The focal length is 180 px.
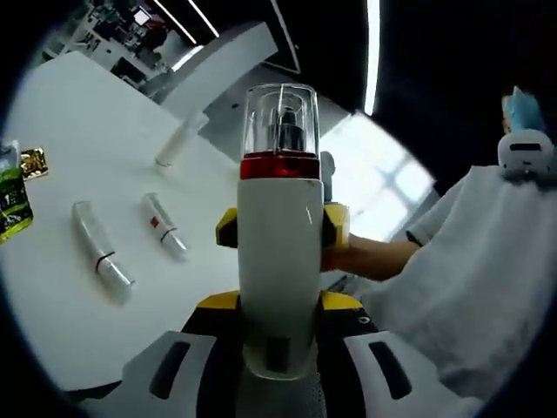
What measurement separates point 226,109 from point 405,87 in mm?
2974

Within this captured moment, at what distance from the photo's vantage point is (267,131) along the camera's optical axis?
0.086 meters

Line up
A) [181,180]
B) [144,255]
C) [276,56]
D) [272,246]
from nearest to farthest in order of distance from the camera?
[272,246]
[144,255]
[181,180]
[276,56]

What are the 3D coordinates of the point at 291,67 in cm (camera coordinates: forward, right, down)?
(280.4, 17.8, -274.7)

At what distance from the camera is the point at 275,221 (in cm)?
7.9

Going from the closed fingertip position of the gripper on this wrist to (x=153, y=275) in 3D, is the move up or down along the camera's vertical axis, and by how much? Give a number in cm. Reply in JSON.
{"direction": "down", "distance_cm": 3.7}

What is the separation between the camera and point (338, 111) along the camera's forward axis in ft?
8.590

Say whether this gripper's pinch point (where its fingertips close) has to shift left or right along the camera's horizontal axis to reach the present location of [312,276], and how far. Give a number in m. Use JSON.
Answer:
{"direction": "right", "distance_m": 0.017}

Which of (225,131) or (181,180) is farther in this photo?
(225,131)

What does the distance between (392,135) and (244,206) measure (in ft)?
10.094

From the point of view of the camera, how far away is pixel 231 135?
2888 mm

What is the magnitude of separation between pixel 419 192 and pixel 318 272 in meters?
2.946

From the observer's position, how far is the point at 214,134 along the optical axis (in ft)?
9.601

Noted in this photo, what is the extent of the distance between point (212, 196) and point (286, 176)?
22.14 inches

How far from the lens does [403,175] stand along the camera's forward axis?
88.91 inches

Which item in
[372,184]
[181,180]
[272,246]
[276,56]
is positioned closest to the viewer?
[272,246]

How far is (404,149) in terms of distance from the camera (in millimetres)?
2295

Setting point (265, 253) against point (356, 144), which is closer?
point (265, 253)

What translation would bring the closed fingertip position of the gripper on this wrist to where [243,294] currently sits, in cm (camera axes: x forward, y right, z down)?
(-4.0, -1.7, -0.8)

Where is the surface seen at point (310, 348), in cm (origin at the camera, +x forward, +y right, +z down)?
(8.3, 1.6, 7.9)

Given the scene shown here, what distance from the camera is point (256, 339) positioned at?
8.0 cm

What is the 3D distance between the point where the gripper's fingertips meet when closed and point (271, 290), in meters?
0.048

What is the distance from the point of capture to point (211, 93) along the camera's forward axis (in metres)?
2.392

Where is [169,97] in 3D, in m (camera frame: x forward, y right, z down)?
(1.943, -1.637, -1.631)

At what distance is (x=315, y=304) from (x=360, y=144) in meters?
2.784

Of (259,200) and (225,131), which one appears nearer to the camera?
(259,200)

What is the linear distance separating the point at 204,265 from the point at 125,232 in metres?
0.157
